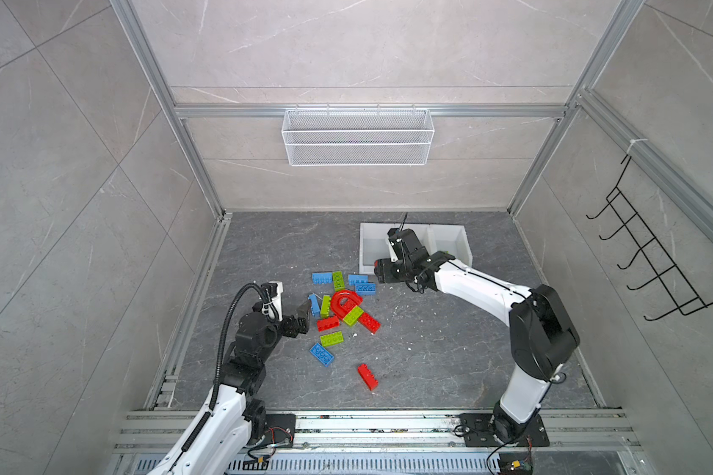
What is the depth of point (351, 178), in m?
1.160
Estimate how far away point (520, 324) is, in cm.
47.3
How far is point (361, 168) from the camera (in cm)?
112.9
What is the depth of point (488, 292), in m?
0.543
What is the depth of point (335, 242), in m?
1.136
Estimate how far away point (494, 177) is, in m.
1.155
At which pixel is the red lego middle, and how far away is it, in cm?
(372, 324), 91.5 cm
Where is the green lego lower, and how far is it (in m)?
(338, 336), 0.899 m
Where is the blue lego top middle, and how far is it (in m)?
(352, 279), 0.996 m
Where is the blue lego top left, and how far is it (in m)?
(319, 277), 1.006 m
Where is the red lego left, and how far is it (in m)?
(330, 322), 0.919 m
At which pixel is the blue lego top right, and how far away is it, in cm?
(363, 289), 98.7 cm
